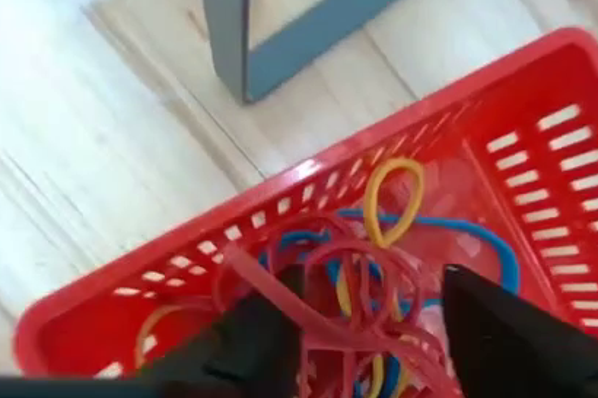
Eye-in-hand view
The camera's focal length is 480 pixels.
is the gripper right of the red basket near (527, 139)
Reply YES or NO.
NO
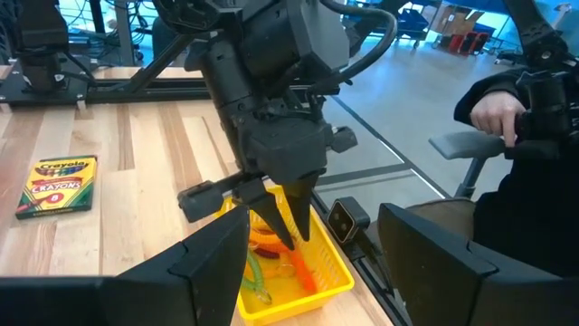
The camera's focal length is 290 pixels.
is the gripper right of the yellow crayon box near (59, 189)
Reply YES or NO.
YES
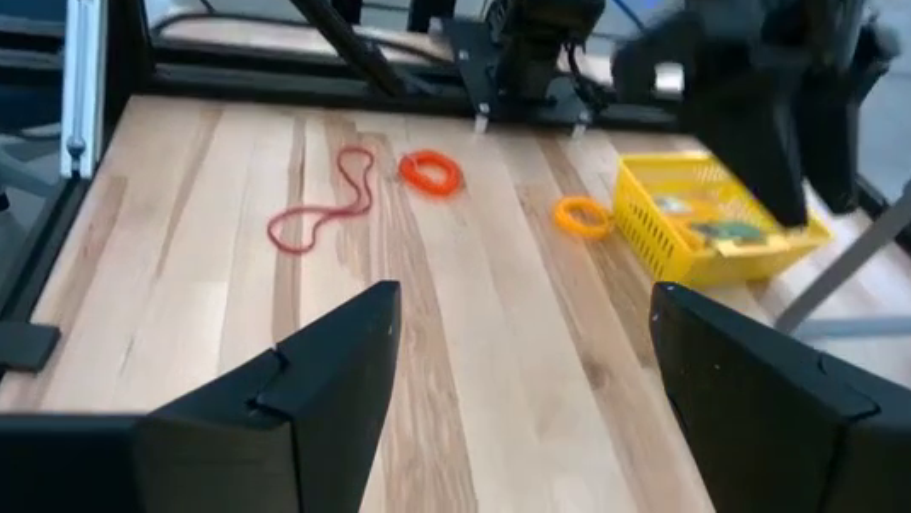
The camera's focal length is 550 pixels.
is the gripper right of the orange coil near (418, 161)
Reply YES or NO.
YES
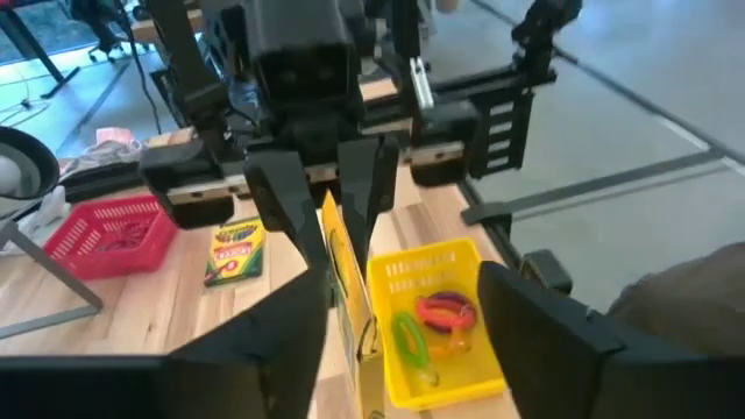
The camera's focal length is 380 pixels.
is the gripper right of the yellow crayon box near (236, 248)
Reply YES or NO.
YES
